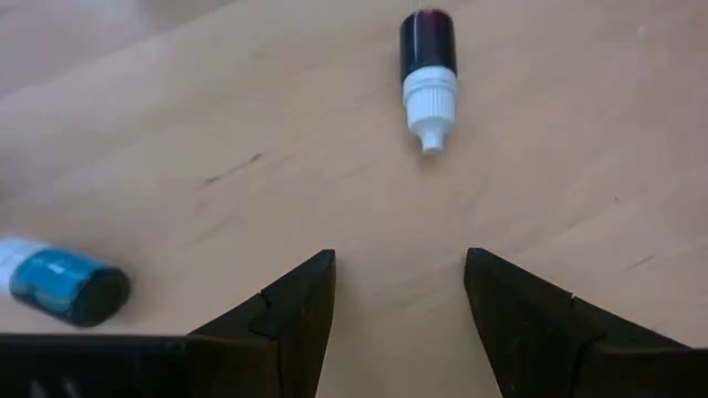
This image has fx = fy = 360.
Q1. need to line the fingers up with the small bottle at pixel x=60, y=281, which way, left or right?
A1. left

